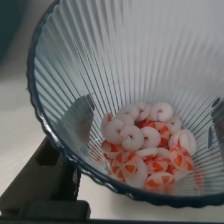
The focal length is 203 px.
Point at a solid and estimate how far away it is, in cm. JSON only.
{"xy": [146, 146], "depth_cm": 12.9}
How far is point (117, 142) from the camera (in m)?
0.127
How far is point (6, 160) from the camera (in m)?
0.148
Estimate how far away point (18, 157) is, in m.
0.149
